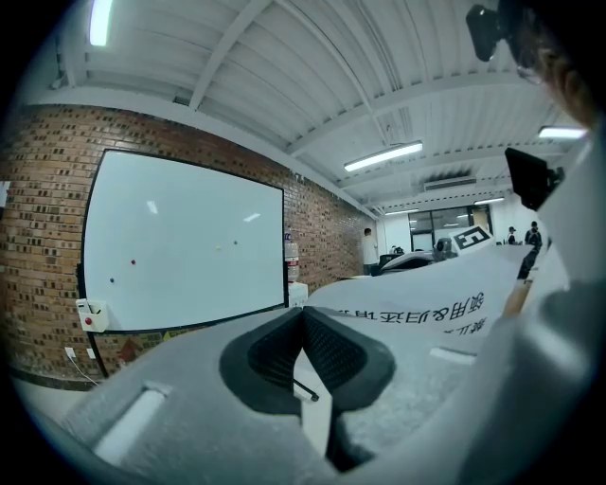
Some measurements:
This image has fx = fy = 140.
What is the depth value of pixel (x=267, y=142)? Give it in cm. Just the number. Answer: 180
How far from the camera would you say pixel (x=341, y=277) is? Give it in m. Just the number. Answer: 3.05
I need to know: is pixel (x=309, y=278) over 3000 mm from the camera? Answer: no
